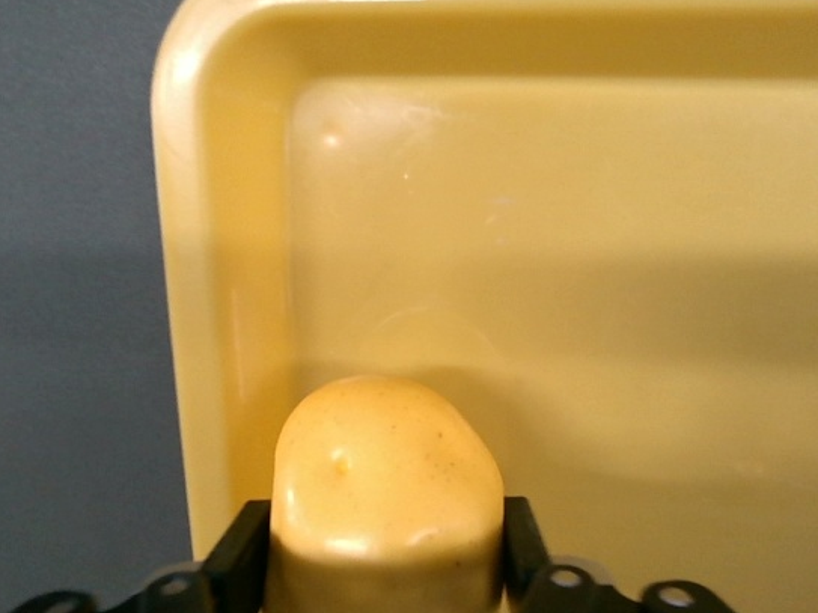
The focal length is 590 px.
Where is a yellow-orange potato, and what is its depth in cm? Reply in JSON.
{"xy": [383, 535], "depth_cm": 12.8}
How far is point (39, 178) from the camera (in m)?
0.188
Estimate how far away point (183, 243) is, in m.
0.153
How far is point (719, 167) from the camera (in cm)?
15.2
